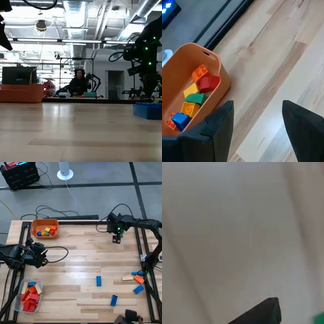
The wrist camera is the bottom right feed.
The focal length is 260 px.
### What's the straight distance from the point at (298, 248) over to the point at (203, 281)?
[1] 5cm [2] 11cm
[1]

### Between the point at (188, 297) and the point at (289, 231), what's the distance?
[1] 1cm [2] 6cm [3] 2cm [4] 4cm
[2]

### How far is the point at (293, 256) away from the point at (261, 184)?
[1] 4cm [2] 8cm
[1]

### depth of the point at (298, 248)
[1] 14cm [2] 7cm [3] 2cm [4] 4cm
[1]

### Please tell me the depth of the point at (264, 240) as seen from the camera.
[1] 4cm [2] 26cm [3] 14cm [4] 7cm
[3]

